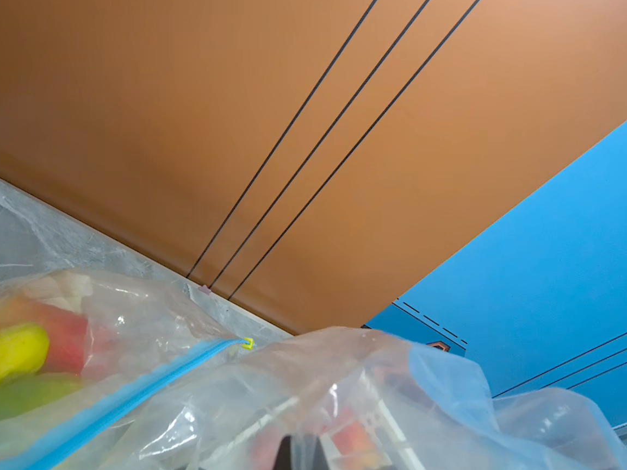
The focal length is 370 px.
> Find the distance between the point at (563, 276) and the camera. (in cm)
52.9 cm from the camera.
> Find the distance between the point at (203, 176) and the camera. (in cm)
46.0 cm from the camera.
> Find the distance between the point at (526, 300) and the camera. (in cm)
55.9 cm from the camera.
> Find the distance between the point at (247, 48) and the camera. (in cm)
37.2 cm from the camera.
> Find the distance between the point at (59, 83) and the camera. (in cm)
40.0 cm from the camera.
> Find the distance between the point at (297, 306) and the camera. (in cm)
59.3 cm from the camera.
